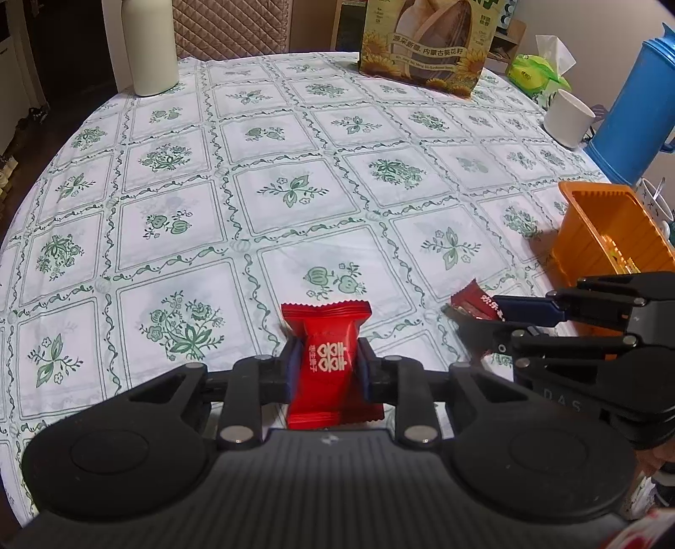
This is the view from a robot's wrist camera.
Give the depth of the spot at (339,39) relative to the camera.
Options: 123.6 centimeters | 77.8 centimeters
77.8 centimeters

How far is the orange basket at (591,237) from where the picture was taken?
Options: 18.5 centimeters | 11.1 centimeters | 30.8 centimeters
18.5 centimeters

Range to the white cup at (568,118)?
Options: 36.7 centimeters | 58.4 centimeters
36.7 centimeters

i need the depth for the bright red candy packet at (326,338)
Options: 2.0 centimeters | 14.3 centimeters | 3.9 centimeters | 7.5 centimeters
14.3 centimeters

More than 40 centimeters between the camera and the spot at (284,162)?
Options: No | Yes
No

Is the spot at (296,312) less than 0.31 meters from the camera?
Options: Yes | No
Yes

